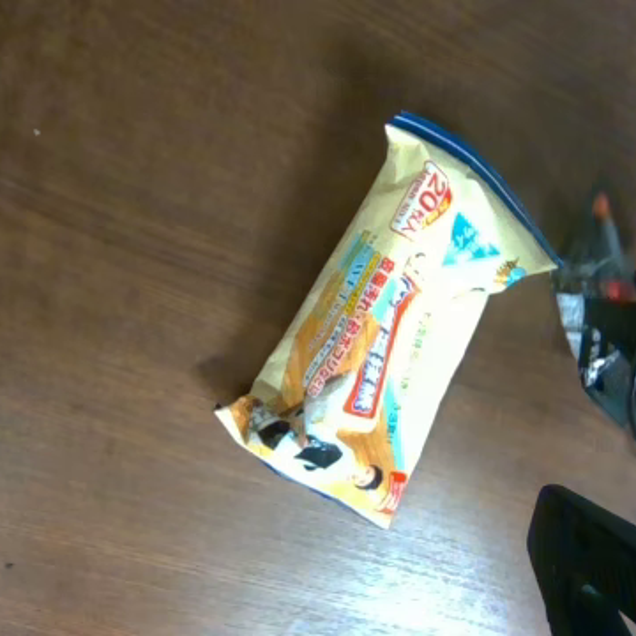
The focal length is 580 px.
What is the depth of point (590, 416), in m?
0.388
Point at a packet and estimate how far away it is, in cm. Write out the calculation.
Pixel: (442, 241)
Opposite edges: (300, 481), (488, 167)
Apparent size = √((488 − 300)² + (481 − 167)²) = 366 px
Actual size ≈ 19.6 cm
Distance from the camera = focal length × actual size ÷ apparent size = 580 × 19.6 ÷ 366 = 31.1 cm
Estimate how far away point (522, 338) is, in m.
0.371
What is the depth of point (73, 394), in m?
0.329
